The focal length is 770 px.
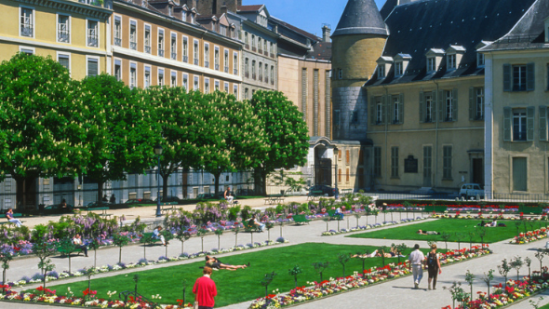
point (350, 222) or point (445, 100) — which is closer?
point (350, 222)

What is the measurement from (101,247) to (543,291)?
17894 millimetres

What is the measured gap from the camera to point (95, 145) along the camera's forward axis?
44.5m

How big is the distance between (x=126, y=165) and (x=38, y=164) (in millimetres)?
8370

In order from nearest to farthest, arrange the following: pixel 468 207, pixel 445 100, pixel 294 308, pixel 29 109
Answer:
pixel 294 308
pixel 29 109
pixel 468 207
pixel 445 100

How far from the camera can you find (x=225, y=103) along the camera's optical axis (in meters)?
59.4

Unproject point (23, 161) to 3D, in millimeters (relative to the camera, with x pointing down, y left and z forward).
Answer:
(367, 13276, 40554)

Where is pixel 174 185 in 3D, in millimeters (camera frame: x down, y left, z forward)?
(2350, 7557, 57940)

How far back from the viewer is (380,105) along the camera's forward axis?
7411 cm

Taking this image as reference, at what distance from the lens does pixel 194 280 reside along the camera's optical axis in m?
23.6

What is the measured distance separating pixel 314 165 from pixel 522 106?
2070 cm

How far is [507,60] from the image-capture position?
193ft

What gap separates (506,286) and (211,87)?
53722 millimetres

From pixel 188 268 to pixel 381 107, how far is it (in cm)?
5023

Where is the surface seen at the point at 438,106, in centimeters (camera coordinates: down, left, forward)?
(-418, -1431, 6670)

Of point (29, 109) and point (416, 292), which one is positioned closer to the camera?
point (416, 292)

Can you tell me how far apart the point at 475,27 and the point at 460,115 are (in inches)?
336

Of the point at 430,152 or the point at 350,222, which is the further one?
the point at 430,152

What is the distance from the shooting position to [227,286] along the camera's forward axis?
22969 mm

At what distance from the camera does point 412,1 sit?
79138 millimetres

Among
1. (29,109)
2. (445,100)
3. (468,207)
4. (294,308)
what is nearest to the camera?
(294,308)

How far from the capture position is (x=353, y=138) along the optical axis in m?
75.6

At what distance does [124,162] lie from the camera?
158 ft
